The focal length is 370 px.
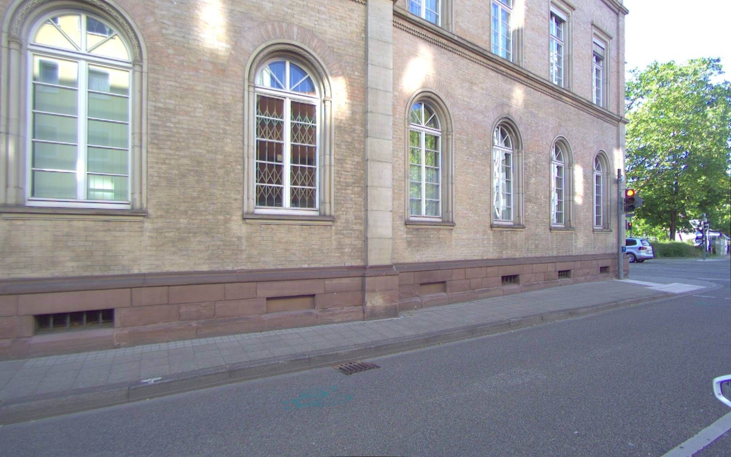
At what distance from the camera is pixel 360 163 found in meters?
6.98

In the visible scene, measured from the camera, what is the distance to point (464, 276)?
8.94 m

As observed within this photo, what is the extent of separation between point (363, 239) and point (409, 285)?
162cm

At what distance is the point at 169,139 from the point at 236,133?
3.15ft

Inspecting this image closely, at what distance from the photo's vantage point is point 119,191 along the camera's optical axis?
5723 mm

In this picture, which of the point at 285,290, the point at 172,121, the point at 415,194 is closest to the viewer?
the point at 172,121

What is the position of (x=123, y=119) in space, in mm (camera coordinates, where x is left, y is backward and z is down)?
(3501, -5363, -1530)

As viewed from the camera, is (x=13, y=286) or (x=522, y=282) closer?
(x=13, y=286)

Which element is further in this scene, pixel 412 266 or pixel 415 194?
pixel 415 194

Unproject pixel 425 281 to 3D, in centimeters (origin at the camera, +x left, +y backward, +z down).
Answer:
(-125, -828, 106)

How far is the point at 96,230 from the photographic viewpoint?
199 inches

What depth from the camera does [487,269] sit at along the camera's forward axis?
9476mm

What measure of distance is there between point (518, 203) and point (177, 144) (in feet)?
28.4

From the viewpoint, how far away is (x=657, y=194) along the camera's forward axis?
132 ft

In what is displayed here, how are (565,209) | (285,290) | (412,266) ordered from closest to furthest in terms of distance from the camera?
1. (285,290)
2. (412,266)
3. (565,209)

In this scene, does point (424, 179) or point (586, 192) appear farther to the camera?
point (586, 192)

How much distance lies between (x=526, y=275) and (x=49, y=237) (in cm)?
1040

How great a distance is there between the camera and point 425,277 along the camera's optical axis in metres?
8.05

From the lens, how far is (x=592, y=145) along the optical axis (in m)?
13.5

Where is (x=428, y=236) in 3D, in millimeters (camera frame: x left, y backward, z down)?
(-1334, -8331, 104)

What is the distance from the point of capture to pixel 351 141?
6892mm

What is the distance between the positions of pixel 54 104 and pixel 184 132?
1841mm

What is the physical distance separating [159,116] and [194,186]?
1.05 meters
